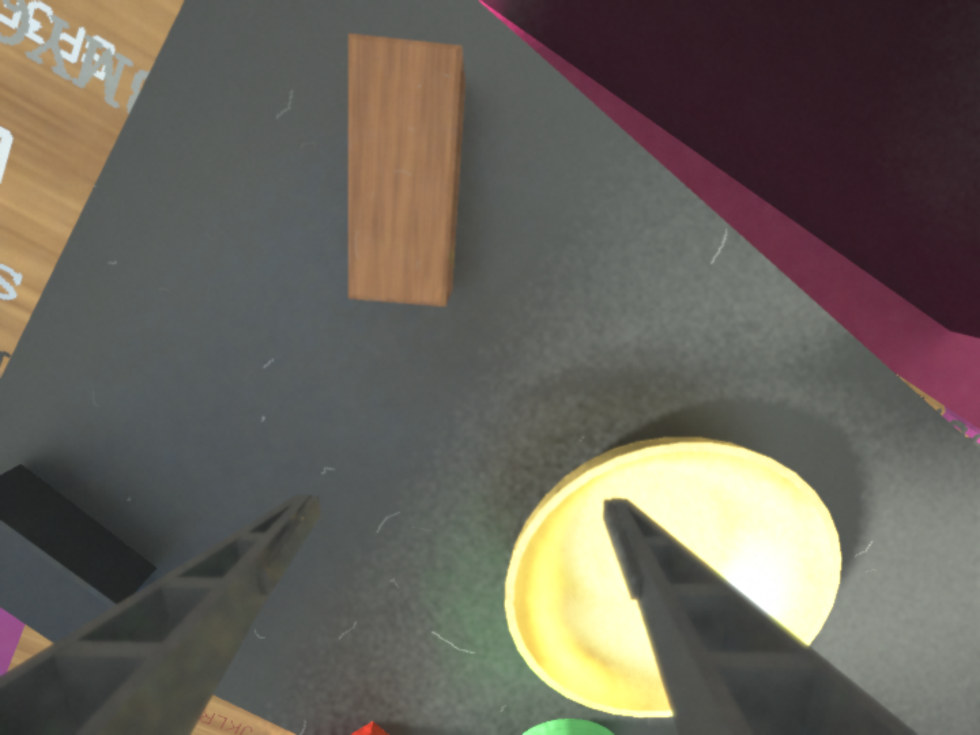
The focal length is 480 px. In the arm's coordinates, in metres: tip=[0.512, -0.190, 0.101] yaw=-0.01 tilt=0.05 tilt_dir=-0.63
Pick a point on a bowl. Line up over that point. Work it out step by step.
Bowl: pixel (704, 511)
Spot straight below the gripper: (467, 397)
Offset right in the image ~ 0.099 m
Offset up in the image ~ -0.050 m
Image right, in the arm's axes = (cos(yaw), sin(yaw)) = (cos(-0.01), sin(-0.01)) = (1.000, -0.010)
Image up, in the arm's axes = (-sin(yaw), cos(yaw)) = (0.010, 1.000)
Move = offset right * image right + offset up * image up = 0.099 * (1.000, -0.010) + (-0.050) * (0.010, 1.000) = (0.099, -0.051) m
Target = tip + move = (0.512, -0.190) + (0.099, -0.051) = (0.611, -0.241) m
Distance to move = sqrt(0.099**2 + (-0.051)**2) = 0.111 m
Lined up before moving (within 0.02 m)? 0.111 >= 0.02, so no
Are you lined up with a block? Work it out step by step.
Block: pixel (403, 168)
Spot straight below the gripper: (467, 397)
Offset right in the image ~ -0.015 m
Offset up in the image ~ 0.081 m
Image right, in the arm's axes = (cos(yaw), sin(yaw)) = (cos(-0.01), sin(-0.01)) = (1.000, -0.010)
Image up, in the arm's axes = (-sin(yaw), cos(yaw)) = (0.010, 1.000)
Move = offset right * image right + offset up * image up = -0.015 * (1.000, -0.010) + 0.081 * (0.010, 1.000) = (-0.014, 0.081) m
Target = tip + move = (0.512, -0.190) + (-0.014, 0.081) = (0.498, -0.109) m
Distance to move = sqrt((-0.014)**2 + 0.081**2) = 0.082 m
Lined up (within 0.02 m)? 0.082 >= 0.02, so no
